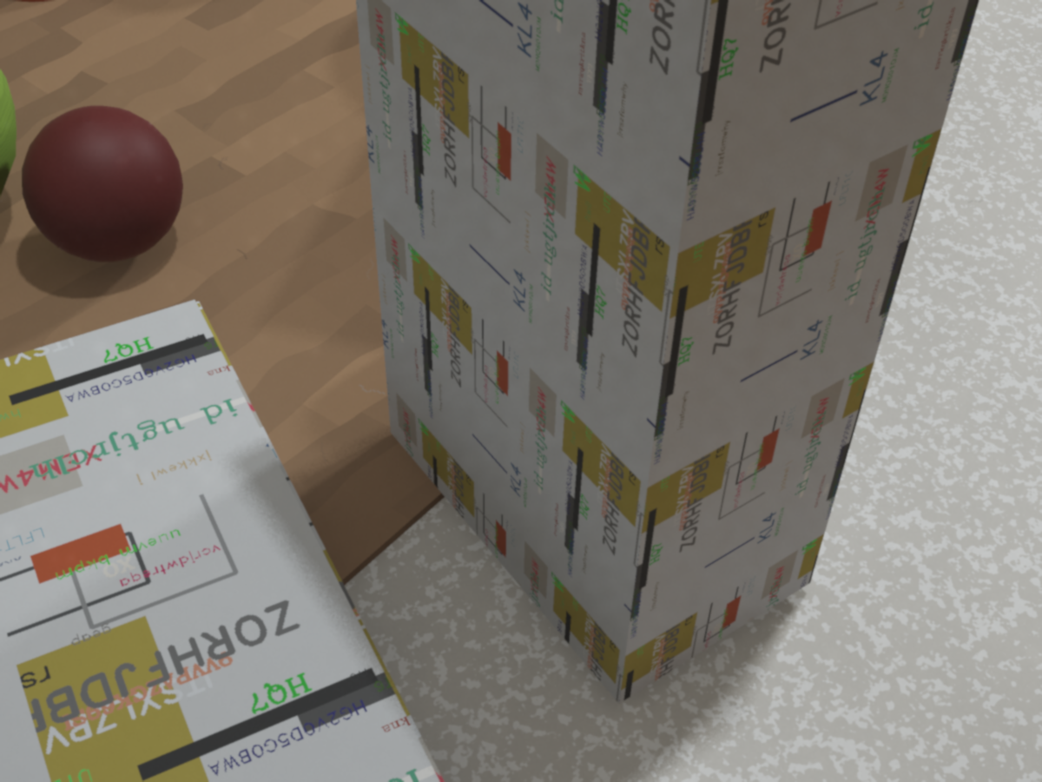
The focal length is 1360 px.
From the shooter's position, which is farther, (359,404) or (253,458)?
(359,404)

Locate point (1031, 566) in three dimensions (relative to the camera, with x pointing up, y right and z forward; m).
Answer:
(-0.043, 0.125, 0.332)

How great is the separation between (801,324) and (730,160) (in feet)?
0.171

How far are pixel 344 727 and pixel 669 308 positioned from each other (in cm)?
11.8

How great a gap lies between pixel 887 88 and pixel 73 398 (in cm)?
21.6

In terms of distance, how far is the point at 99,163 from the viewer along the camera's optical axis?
0.368 m

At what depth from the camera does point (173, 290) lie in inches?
15.40

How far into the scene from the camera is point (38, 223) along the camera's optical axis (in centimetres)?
37.8

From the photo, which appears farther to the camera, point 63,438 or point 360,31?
point 63,438

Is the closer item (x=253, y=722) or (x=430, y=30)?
(x=430, y=30)

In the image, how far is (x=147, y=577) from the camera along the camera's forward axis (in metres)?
0.301

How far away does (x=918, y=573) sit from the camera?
1.081ft

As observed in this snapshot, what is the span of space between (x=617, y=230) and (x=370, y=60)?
0.261 ft

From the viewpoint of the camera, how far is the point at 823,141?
0.210 m

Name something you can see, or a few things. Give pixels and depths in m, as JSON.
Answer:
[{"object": "ball", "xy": [102, 183], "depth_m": 0.368}]

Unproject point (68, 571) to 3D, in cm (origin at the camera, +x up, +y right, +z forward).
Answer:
(-4.0, -10.1, 30.1)

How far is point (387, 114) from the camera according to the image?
0.273m

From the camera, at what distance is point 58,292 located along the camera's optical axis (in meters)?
0.390
